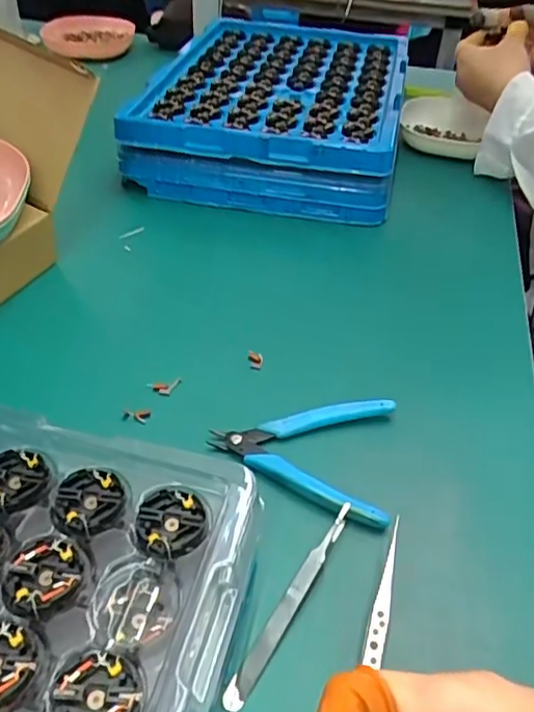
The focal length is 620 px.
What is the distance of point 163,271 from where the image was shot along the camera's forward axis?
2.387 ft

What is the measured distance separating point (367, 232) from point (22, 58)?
0.344 meters

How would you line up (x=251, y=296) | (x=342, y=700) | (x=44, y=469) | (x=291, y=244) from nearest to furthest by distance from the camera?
1. (x=342, y=700)
2. (x=44, y=469)
3. (x=291, y=244)
4. (x=251, y=296)

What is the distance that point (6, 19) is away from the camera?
0.959m

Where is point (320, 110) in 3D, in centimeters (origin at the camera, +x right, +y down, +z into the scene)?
(5.6, -25.7, 65.3)

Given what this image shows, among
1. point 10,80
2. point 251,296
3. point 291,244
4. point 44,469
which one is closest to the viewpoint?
point 44,469

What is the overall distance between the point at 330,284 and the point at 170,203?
19.7 centimetres

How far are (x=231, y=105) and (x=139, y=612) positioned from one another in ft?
1.803

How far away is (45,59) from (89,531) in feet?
1.315

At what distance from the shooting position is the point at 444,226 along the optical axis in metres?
0.645

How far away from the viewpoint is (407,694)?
0.636 feet

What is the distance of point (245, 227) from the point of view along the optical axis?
645mm

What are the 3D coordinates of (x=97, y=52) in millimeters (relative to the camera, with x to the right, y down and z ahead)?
(-265, -474, 973)

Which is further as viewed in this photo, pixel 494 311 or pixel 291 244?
pixel 494 311

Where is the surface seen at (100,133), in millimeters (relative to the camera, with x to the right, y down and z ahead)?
(-168, -224, 628)

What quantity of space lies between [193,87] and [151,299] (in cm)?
24.9

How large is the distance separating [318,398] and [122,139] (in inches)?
16.61

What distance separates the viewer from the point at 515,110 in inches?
22.72

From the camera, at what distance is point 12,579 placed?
0.858ft

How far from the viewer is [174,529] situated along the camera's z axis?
0.289 m

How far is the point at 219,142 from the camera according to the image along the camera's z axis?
59.6cm

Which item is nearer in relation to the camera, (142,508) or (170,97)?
(142,508)

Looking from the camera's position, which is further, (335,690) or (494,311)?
(494,311)
